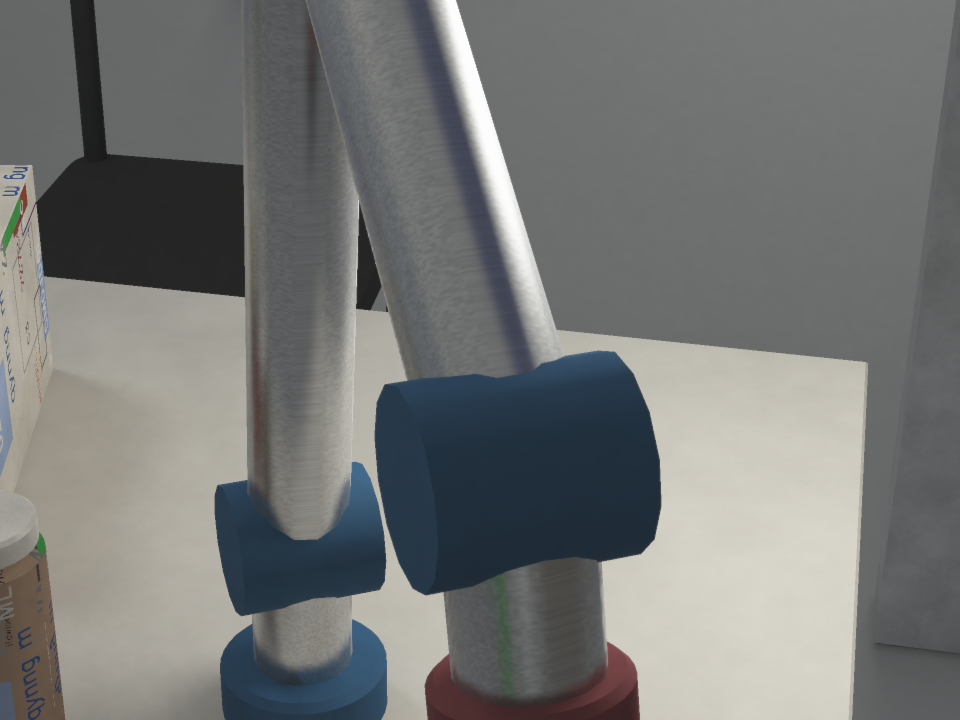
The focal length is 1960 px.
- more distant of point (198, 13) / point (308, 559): Point (198, 13).
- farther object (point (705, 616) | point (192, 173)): Point (192, 173).
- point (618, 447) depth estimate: 0.60 m.
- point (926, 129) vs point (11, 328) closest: Point (11, 328).
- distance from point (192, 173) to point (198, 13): 1.98 m.
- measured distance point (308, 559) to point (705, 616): 0.27 m.
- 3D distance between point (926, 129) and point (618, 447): 3.30 m.
